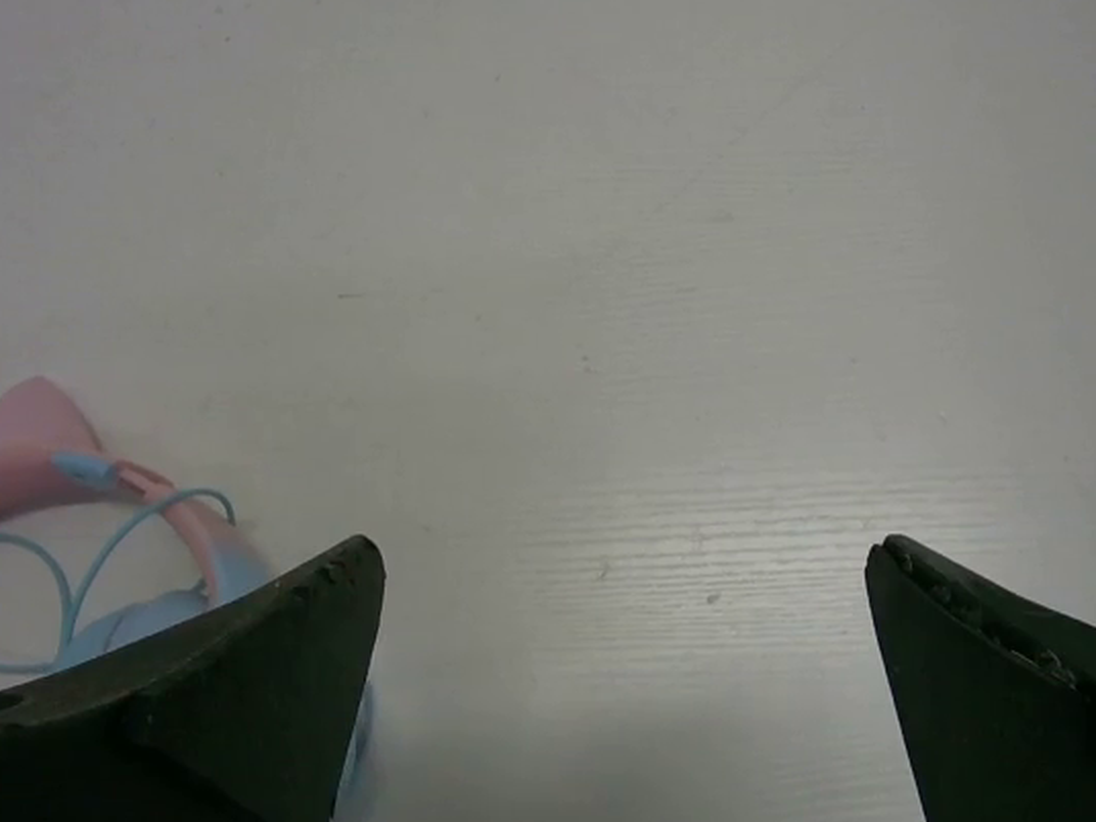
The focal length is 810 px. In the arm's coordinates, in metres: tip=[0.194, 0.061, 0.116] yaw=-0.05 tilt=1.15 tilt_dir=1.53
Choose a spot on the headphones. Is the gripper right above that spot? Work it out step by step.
Headphones: pixel (35, 452)
Where the gripper would land: (633, 613)
Gap right in the image ≈ -0.214 m
Gap up in the image ≈ 0.057 m
Image right, in the arm's axes = (cos(yaw), sin(yaw)) = (cos(-0.05), sin(-0.05)) = (0.999, -0.050)
Image up, in the arm's axes = (-sin(yaw), cos(yaw)) = (0.050, 0.999)
Move = gap right · image right + gap up · image up = -0.214 · (0.999, -0.050) + 0.057 · (0.050, 0.999) = (-0.211, 0.068) m
Target = tip + move = (0.194, 0.061) + (-0.211, 0.068) = (-0.017, 0.129) m
Distance to move = √((-0.211)² + 0.068²) = 0.222 m
Lined up (within 0.02 m)? 0.222 ≥ 0.02, so no
